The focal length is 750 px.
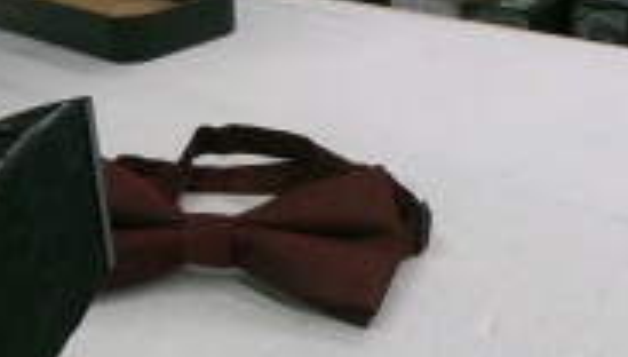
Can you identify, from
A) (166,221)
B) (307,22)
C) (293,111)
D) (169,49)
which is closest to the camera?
(166,221)

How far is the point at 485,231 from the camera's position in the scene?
0.273 meters

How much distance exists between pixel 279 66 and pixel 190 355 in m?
0.252

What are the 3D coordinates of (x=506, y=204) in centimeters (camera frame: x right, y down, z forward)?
(7.5, 1.0, 28.8)

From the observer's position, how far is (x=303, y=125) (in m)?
0.368

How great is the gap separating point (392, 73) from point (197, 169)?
15.8cm

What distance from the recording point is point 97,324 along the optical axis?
0.240 meters

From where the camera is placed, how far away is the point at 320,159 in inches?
11.20

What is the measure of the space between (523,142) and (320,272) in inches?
5.77

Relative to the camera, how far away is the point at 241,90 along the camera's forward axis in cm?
41.5

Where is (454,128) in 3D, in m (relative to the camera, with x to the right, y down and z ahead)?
(0.068, -0.024, 0.353)

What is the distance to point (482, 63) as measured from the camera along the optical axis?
434 millimetres

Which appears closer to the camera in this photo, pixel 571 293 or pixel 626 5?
pixel 571 293

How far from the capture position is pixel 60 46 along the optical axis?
50.3 centimetres

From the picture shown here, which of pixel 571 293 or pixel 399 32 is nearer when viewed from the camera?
pixel 571 293

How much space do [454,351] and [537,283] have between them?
0.143ft

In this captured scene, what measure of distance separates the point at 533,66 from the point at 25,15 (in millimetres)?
338

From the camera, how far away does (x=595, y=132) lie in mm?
342

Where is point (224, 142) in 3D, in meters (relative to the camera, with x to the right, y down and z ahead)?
(-0.036, -0.015, 0.311)

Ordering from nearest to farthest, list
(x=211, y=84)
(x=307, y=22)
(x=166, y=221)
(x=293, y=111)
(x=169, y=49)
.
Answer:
(x=166, y=221)
(x=293, y=111)
(x=211, y=84)
(x=169, y=49)
(x=307, y=22)

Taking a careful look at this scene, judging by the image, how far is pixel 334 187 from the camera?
25.3 cm

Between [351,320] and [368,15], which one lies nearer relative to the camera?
[351,320]

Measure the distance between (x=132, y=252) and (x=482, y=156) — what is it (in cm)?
15.8
